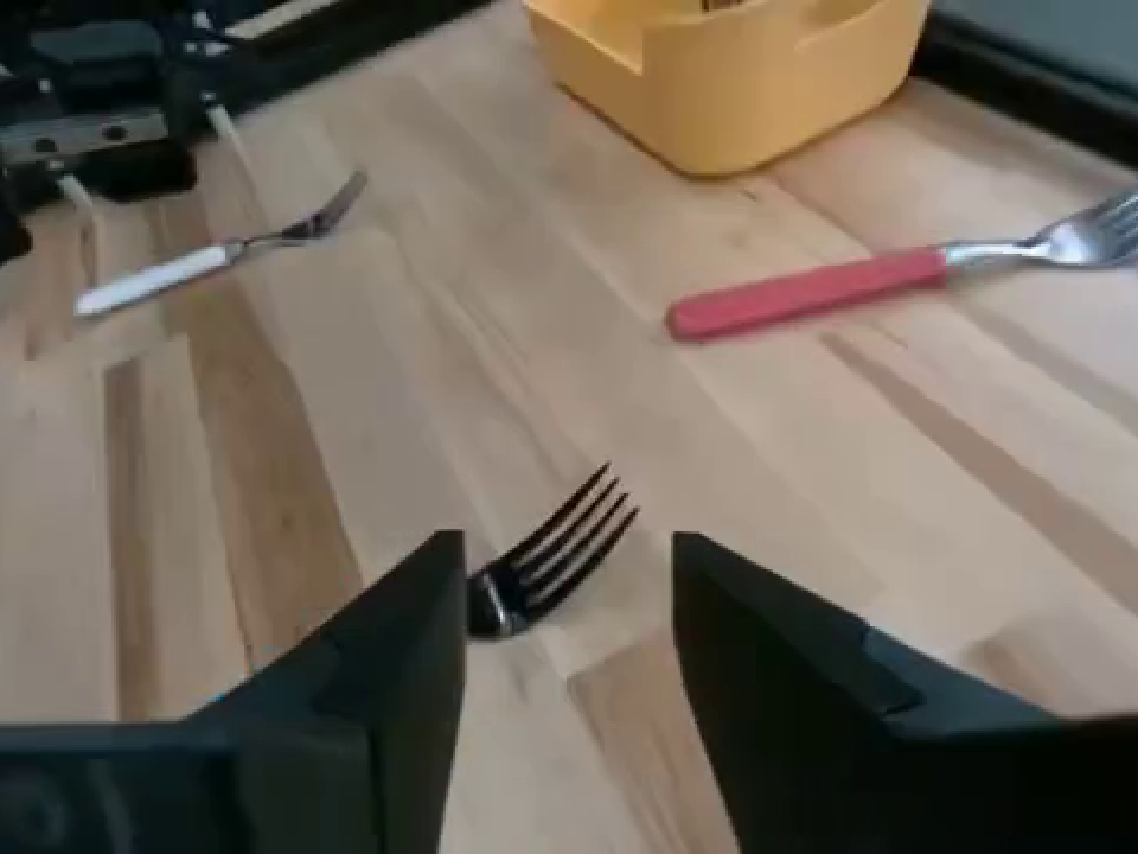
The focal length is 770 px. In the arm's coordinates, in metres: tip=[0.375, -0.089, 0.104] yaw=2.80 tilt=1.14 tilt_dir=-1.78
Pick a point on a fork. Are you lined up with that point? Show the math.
Fork: pixel (529, 580)
Spot straight below the gripper: (668, 811)
Gap right in the image ≈ -0.033 m
Gap up in the image ≈ 0.068 m
Image right, in the arm's axes = (cos(yaw), sin(yaw)) = (cos(2.80), sin(2.80)) = (-0.942, 0.335)
Image up, in the arm's axes = (-sin(yaw), cos(yaw)) = (-0.335, -0.942)
Move = gap right × image right + gap up × image up = -0.033 × (-0.942, 0.335) + 0.068 × (-0.335, -0.942) = (0.008, -0.075) m
Target = tip + move = (0.375, -0.089) + (0.008, -0.075) = (0.383, -0.164) m
Distance to move = √(0.008² + (-0.075)²) = 0.075 m
Lined up (within 0.02 m)? 0.075 ≥ 0.02, so no
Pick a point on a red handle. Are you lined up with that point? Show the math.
Red handle: pixel (745, 307)
Spot straight below the gripper: (668, 811)
Gap right in the image ≈ 0.052 m
Gap up in the image ≈ 0.166 m
Image right, in the arm's axes = (cos(yaw), sin(yaw)) = (cos(2.80), sin(2.80)) = (-0.942, 0.335)
Image up, in the arm's axes = (-sin(yaw), cos(yaw)) = (-0.335, -0.942)
Move = gap right × image right + gap up × image up = 0.052 × (-0.942, 0.335) + 0.166 × (-0.335, -0.942) = (-0.105, -0.139) m
Target = tip + move = (0.375, -0.089) + (-0.105, -0.139) = (0.270, -0.228) m
Distance to move = √((-0.105)² + (-0.139)²) = 0.174 m
Lined up (within 0.02 m)? 0.174 ≥ 0.02, so no
